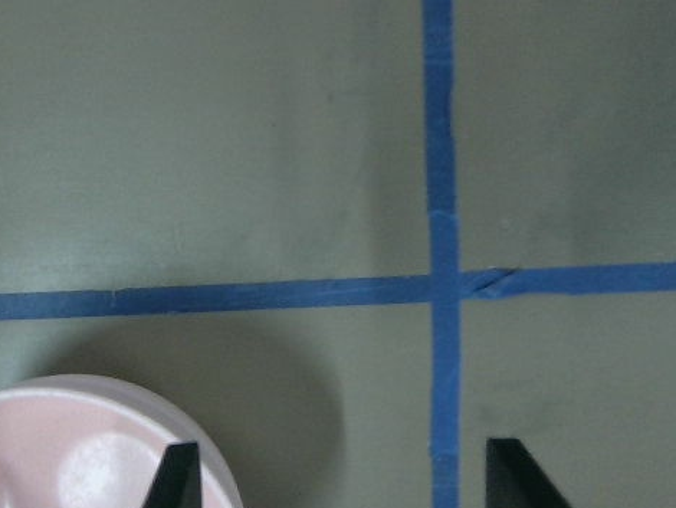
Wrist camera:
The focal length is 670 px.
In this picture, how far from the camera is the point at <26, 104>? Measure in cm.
22.6 centimeters

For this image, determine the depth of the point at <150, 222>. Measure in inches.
9.2 inches

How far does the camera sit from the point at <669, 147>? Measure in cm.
23.1 centimeters

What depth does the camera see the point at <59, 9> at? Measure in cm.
22.1 centimeters

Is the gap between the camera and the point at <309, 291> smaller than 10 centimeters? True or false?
false

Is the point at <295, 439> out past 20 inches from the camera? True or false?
false

